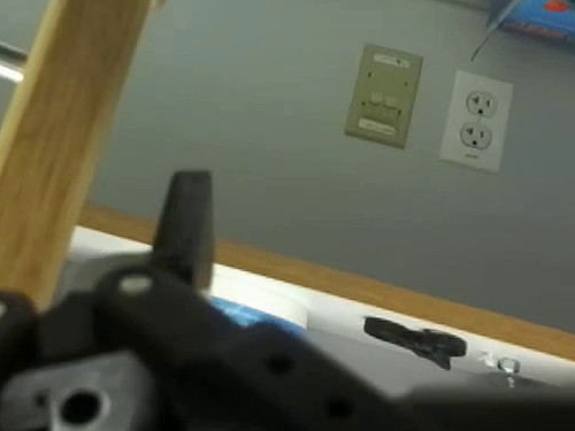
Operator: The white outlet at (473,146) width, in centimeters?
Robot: 7 centimeters
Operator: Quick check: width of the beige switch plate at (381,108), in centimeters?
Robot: 7 centimeters
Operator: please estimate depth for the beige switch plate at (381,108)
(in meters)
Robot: 0.99 meters
